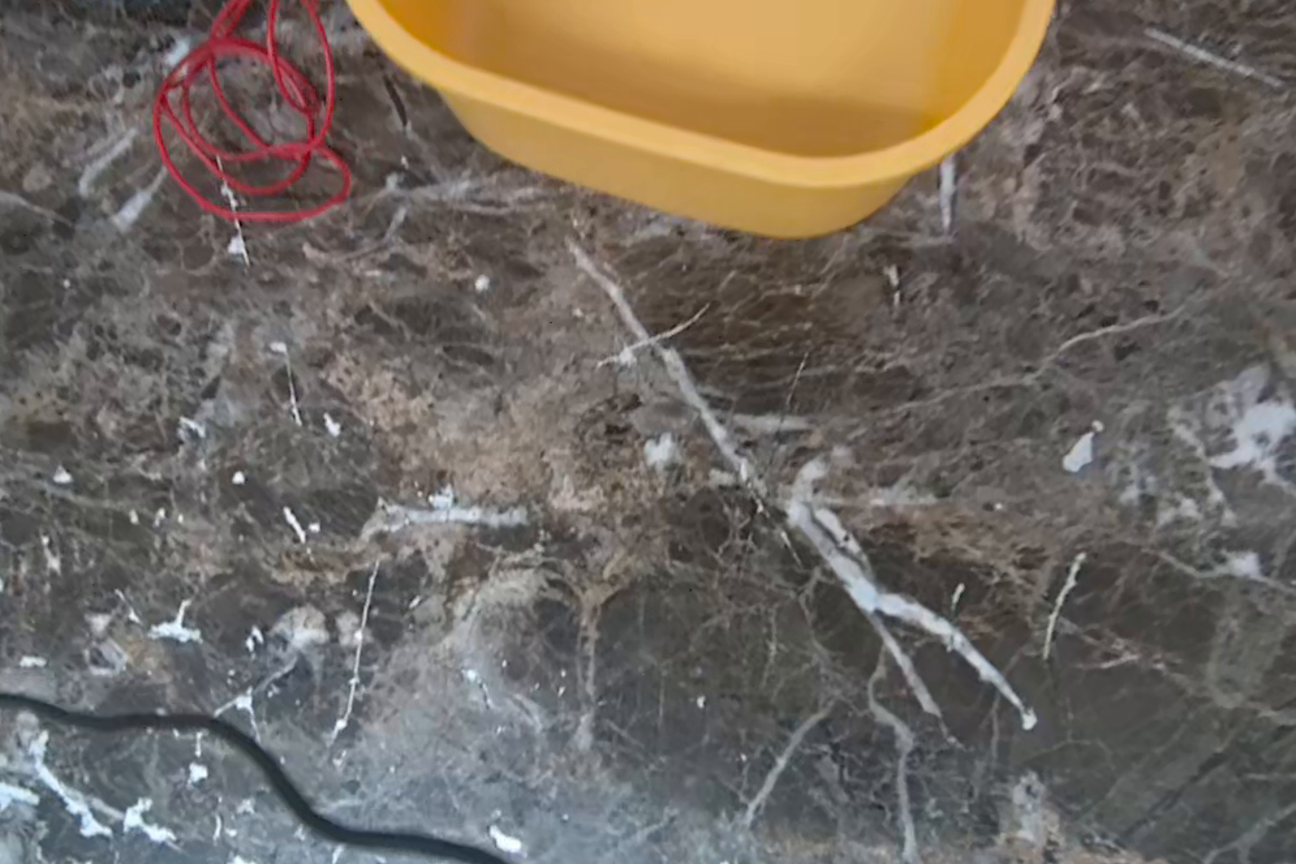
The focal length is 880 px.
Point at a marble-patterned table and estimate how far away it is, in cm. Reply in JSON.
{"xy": [868, 609], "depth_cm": 23.3}
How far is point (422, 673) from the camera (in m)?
0.237
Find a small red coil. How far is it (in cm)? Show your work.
Location: (255, 94)
Opposite edges: (152, 115), (336, 86)
Span in the image = sqrt((336 - 152)^2 + (115 - 86)^2) = 186 px
Physical span: about 5.6 cm
Distance from the camera = focal length * physical span / span in the image = 880 * 5.6 / 186 = 26.5 cm
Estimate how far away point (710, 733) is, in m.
0.231
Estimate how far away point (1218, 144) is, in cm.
24.4
